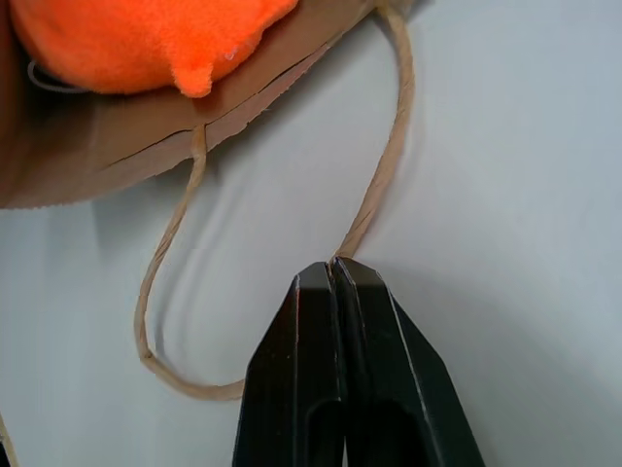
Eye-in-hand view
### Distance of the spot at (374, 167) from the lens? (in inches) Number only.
4.3

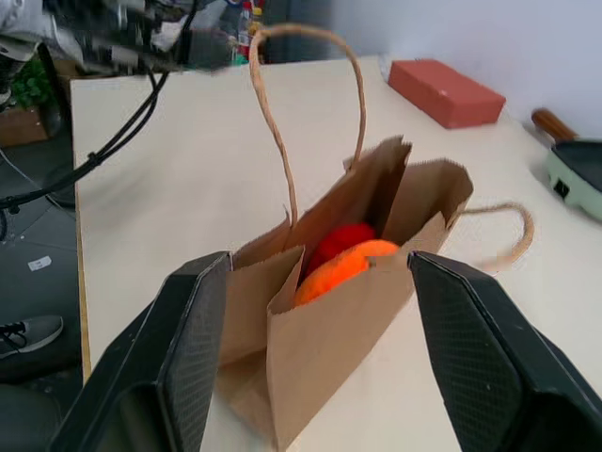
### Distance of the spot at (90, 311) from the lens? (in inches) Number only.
13.1

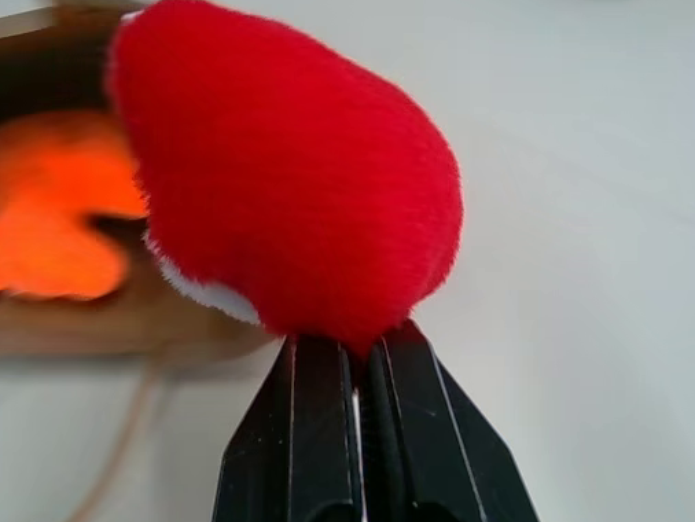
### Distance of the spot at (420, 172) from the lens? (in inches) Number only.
3.4

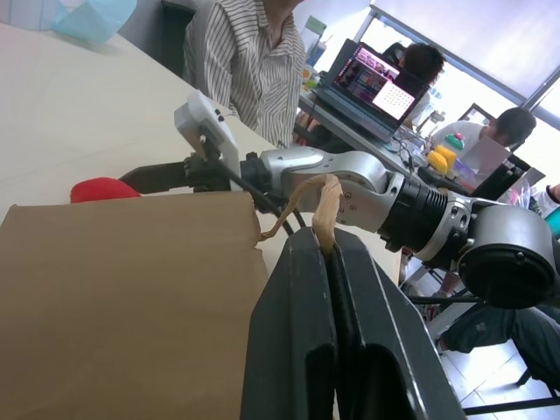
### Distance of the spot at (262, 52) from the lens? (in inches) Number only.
37.2

